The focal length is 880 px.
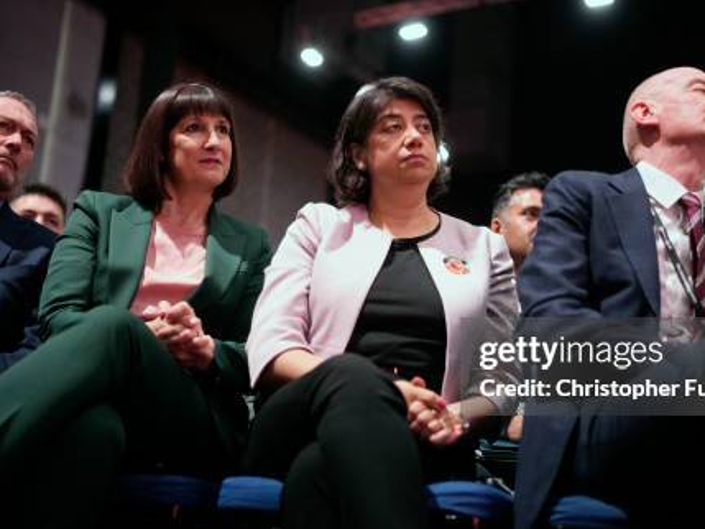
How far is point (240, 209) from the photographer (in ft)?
19.2

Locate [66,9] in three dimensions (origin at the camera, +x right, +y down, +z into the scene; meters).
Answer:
(-1.59, -1.42, 4.90)

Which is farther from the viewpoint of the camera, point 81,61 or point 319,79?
point 319,79

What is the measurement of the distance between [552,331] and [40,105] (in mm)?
3787

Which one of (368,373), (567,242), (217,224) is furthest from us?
(217,224)

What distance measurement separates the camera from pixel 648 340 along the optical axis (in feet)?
5.13

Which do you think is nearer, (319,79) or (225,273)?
(225,273)

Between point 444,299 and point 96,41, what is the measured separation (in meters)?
3.82

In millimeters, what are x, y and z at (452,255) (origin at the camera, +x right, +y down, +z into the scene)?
(230, -21, 2006)

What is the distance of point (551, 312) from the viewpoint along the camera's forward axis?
5.52 ft

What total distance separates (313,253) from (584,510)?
0.86 meters

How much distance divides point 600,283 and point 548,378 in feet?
0.99

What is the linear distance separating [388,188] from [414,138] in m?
0.13

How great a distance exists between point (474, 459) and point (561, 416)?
0.30m

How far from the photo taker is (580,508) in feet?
4.81

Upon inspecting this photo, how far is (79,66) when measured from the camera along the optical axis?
4937 millimetres

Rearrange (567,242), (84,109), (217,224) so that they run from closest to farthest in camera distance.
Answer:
(567,242), (217,224), (84,109)

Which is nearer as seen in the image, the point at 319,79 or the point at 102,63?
the point at 102,63

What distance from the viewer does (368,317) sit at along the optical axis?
1.89 meters

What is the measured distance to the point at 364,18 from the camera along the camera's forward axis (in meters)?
6.21

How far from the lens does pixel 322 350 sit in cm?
187

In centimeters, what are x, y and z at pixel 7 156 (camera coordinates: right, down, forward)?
(-96, -30, 247)

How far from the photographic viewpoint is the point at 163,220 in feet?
7.39
